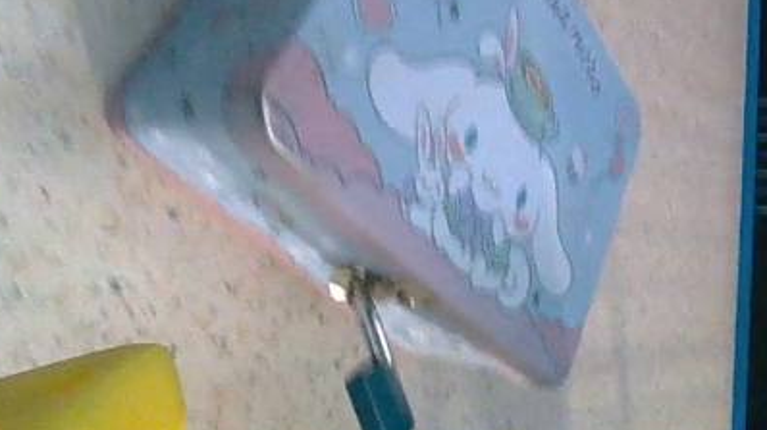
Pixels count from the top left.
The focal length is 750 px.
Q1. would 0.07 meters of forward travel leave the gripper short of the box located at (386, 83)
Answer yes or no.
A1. Yes.

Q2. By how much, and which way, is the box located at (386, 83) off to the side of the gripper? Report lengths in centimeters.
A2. 3 centimeters left.

